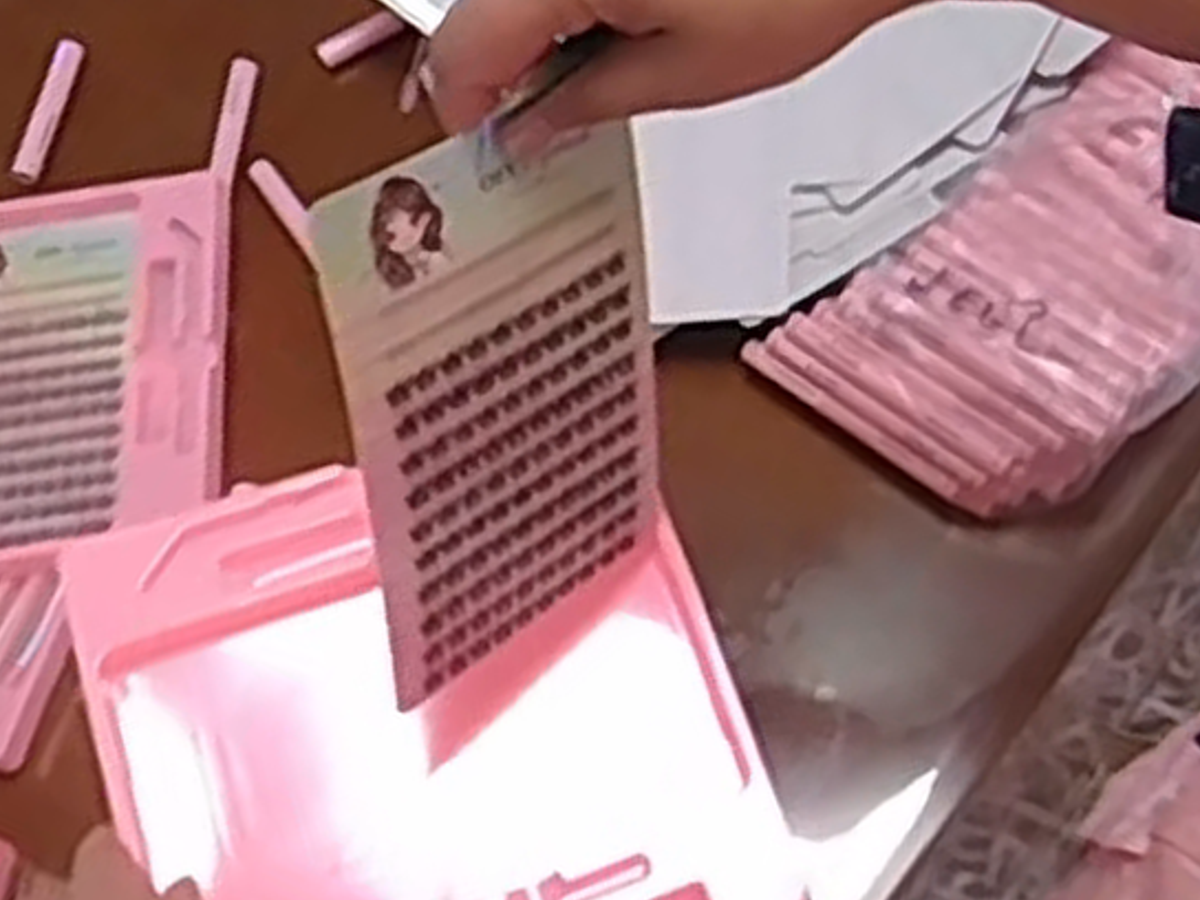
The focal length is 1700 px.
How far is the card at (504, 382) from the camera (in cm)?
49.6
